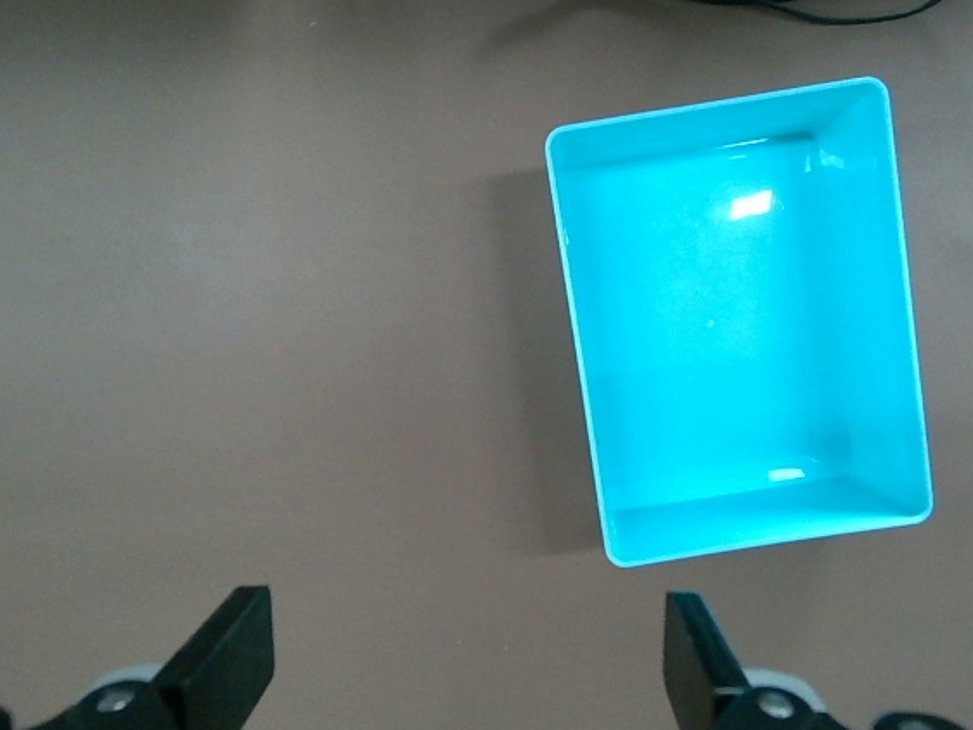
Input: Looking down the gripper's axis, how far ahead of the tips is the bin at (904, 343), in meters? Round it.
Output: 0.31
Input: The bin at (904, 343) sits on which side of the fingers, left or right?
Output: right
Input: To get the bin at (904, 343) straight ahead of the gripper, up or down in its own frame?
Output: up
